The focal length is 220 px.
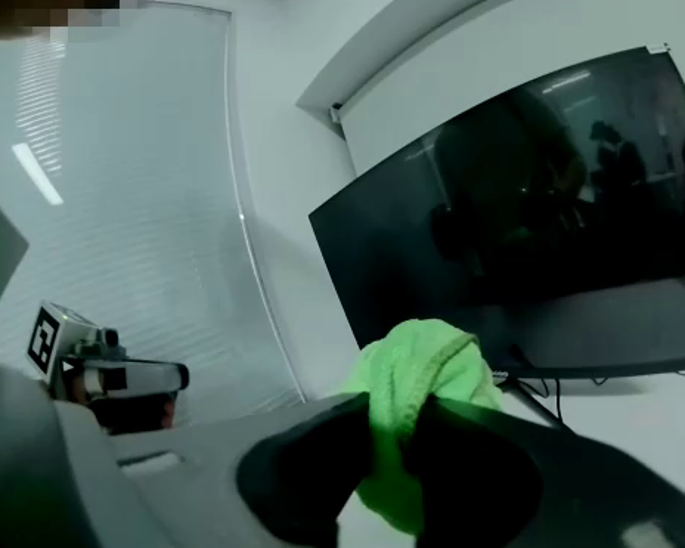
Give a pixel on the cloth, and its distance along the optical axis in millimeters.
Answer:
[415,378], 87 millimeters

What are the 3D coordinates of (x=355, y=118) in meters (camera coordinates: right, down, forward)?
(0.025, -0.605, 0.787)

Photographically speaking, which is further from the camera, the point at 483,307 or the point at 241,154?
the point at 241,154

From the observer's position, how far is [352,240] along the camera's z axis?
0.420 metres

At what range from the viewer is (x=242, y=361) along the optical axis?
0.592 m

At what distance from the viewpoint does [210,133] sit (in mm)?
638

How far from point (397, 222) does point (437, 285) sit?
0.376ft

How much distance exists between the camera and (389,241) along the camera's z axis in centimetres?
35.3

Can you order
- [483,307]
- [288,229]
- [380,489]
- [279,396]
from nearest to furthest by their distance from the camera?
1. [380,489]
2. [483,307]
3. [279,396]
4. [288,229]

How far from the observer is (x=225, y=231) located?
2.081ft

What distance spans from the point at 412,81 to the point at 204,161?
681mm

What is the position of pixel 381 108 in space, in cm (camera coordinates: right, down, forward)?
(11.1, -58.2, 68.1)

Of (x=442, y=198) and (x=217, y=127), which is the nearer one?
(x=442, y=198)

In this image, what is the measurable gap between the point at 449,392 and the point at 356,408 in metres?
0.042

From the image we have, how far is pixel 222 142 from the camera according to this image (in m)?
0.659

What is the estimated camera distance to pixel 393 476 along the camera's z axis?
0.079 meters

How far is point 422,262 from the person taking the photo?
315 mm

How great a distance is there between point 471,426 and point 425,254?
27.5 centimetres
